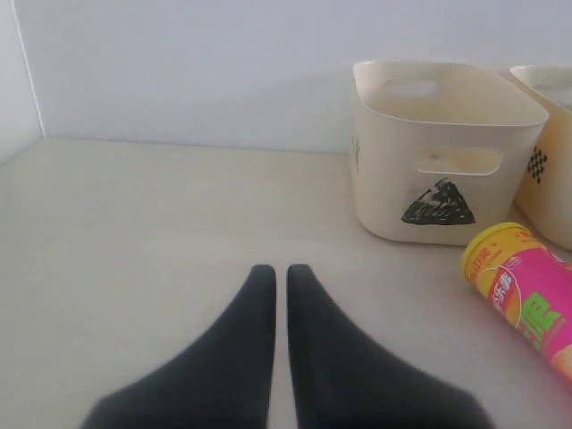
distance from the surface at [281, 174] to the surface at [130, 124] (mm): 262
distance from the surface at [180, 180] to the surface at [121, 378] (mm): 319
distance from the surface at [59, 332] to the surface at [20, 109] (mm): 436
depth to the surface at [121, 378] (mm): 330
